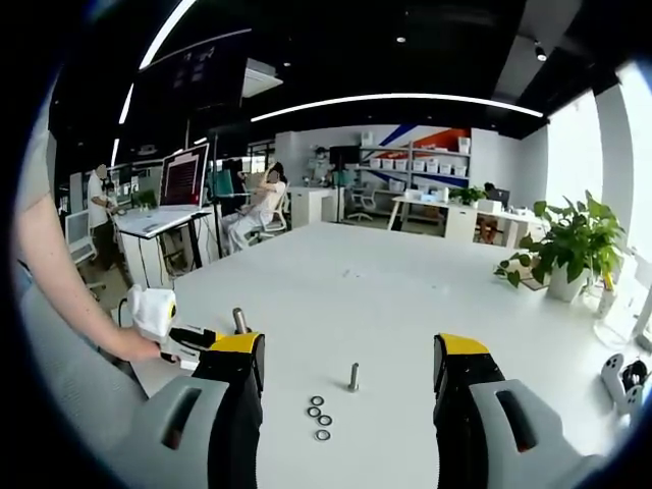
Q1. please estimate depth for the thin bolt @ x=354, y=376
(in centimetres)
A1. 25 cm.

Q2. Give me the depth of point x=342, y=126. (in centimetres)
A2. 560 cm.

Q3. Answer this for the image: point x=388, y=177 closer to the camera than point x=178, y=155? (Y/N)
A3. N.

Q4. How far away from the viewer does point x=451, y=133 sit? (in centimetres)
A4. 448 cm.

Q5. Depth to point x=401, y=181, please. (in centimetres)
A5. 536 cm.

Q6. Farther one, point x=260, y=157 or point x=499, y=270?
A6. Point x=260, y=157.

